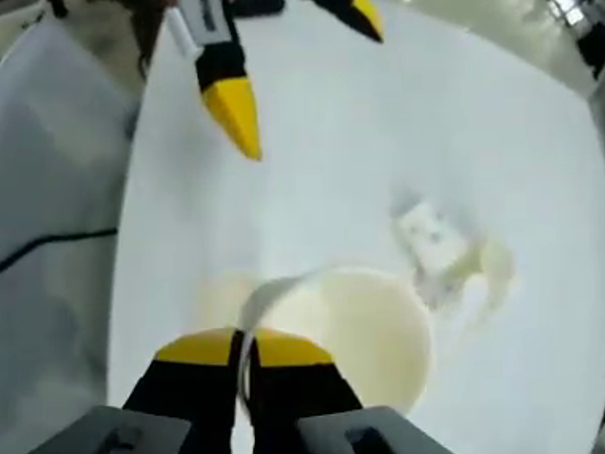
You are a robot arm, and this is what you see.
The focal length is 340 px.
Which is the closer of the two, the spot at x=228, y=177 or the spot at x=75, y=15?
A: the spot at x=75, y=15
B: the spot at x=228, y=177
B
The spot at x=69, y=118 and the spot at x=255, y=196: which is further from the camera?
A: the spot at x=69, y=118
B: the spot at x=255, y=196
B
What's the z-distance of the spot at x=77, y=395 from the camera?
A: 0.271 m
B: 1.343 m
C: 0.788 m
D: 0.462 m
A
How far is the spot at x=476, y=220 from where the picture was taken?
A: 0.466 m
B: 1.021 m
A
Find the distance between the spot at x=43, y=94 and the camera.
A: 0.212 m
B: 0.565 m
C: 0.346 m
D: 0.130 m
A
